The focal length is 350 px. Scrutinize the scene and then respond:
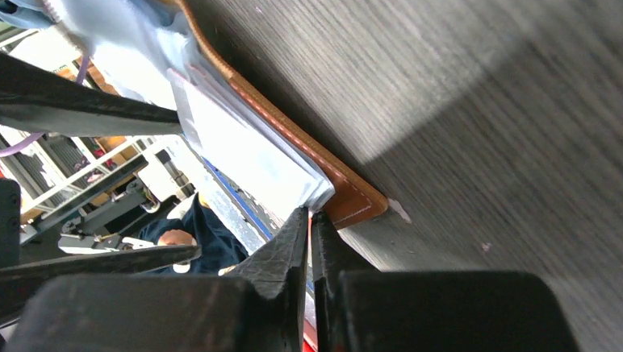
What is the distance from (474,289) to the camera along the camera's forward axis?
0.033 m

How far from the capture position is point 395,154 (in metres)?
0.079

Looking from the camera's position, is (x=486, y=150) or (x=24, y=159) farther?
(x=24, y=159)

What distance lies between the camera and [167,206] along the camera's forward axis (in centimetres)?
109.4

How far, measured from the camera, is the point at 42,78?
119 millimetres

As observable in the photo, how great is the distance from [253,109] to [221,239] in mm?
994

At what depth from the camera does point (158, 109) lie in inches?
5.61

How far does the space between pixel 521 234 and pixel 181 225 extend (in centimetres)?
110.2

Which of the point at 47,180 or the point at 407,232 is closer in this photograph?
the point at 407,232

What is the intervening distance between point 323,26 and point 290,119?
0.038m

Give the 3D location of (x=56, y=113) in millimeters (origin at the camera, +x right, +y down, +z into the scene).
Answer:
(-92, -22, 126)

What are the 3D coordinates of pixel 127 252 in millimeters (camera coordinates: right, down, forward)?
(-69, 29, 132)

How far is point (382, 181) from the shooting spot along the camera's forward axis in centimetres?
9.3

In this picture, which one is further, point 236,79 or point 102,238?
point 102,238

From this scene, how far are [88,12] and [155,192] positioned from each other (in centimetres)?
95.6

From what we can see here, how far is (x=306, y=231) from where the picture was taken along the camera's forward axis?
12.2 centimetres

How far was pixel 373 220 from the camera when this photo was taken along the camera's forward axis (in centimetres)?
11.4
